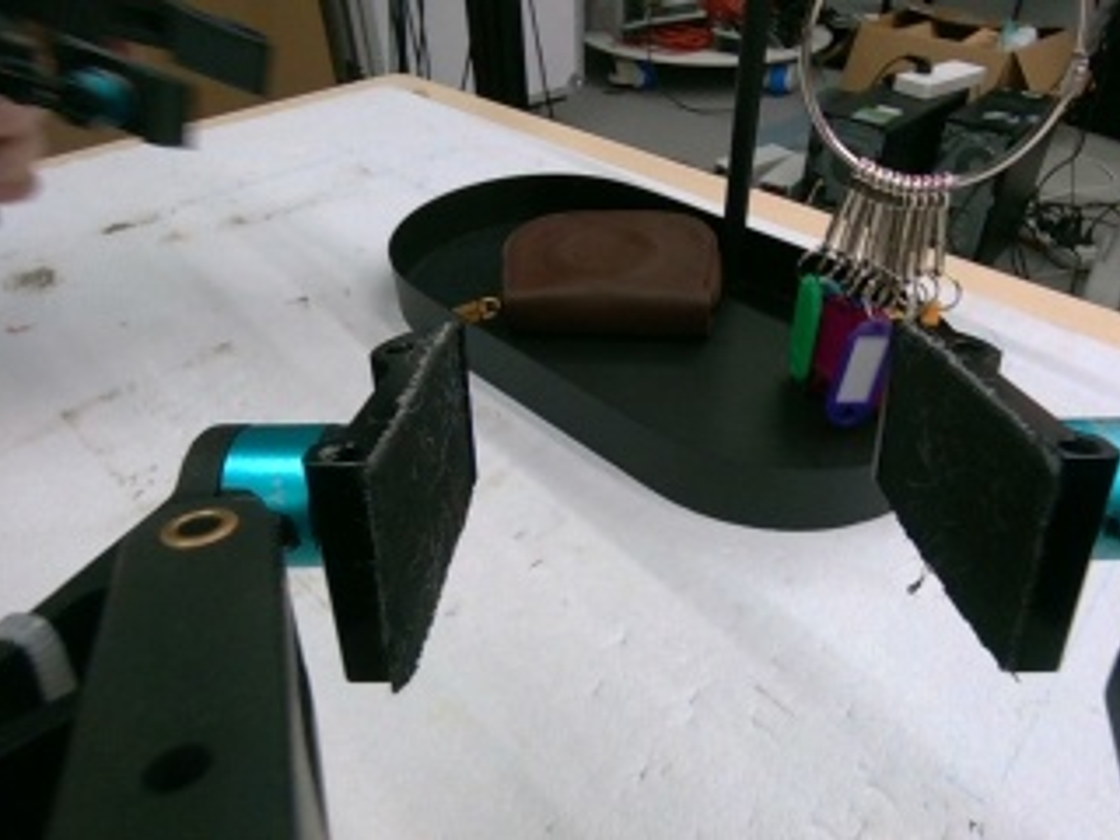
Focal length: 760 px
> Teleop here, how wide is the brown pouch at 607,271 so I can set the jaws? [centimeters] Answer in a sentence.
The real width of the brown pouch at 607,271 is roughly 10.2 centimeters.
